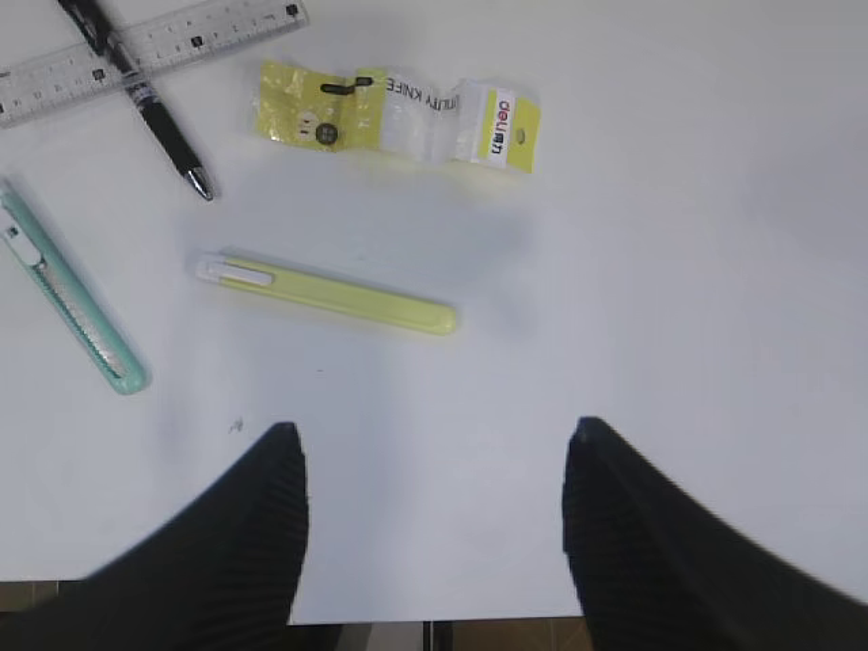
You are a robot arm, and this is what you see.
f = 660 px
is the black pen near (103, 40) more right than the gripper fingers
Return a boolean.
False

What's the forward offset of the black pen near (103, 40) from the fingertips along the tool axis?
0.261 m

